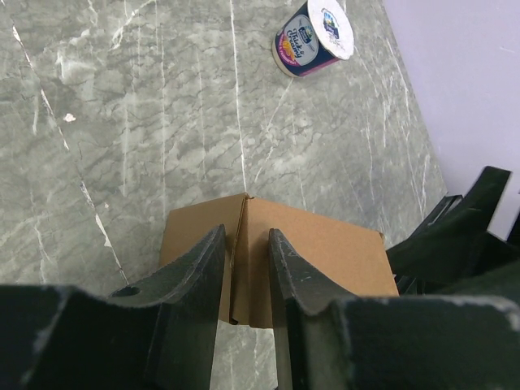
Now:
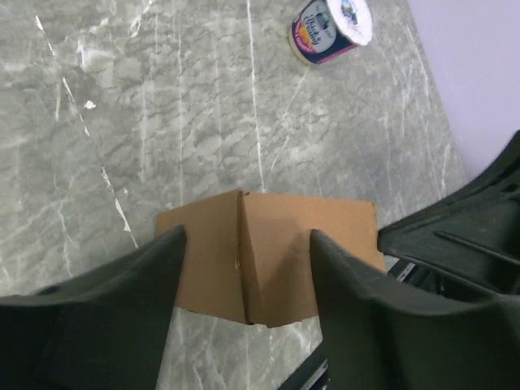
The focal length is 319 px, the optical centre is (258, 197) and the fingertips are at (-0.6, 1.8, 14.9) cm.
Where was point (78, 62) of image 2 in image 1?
[57, 74]
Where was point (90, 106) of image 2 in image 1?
[70, 119]
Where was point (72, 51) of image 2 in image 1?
[51, 63]
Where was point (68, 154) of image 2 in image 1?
[46, 169]
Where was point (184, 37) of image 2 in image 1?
[168, 49]
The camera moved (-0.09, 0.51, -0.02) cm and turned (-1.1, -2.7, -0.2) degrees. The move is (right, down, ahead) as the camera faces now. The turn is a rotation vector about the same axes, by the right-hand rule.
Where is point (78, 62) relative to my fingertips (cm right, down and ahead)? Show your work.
Match in image 1: (57, 74)
Lens distortion: small
Corrected for the turn = (57, 74) rotated by (1.1, 2.7, 0.2) degrees = (76, 70)
Shift in y = 70 - 62 = 8 px, too small to triangulate
Estimated depth ≈ 20.9 cm
Right of the camera ≈ -12.0 cm
Down from the camera ≈ -9.0 cm
Offset = (right, down, depth) - fingertips = (-12.0, -9.0, 20.9) - (-0.6, 1.8, 14.9) = (-11.4, -10.8, 6.0) cm
Between the fingers? no
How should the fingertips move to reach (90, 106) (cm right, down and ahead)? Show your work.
Match in image 1: (70, 119)
Lens distortion: small
Corrected for the turn = (70, 119) rotated by (1.1, 2.7, 0.2) degrees = (89, 114)
Shift in y = 114 - 106 = 8 px, too small to triangulate
Estimated depth ≈ 20.9 cm
Right of the camera ≈ -11.2 cm
Down from the camera ≈ -6.0 cm
Offset = (right, down, depth) - fingertips = (-11.2, -6.0, 20.9) - (-0.6, 1.8, 14.9) = (-10.6, -7.8, 6.0) cm
Between the fingers? no
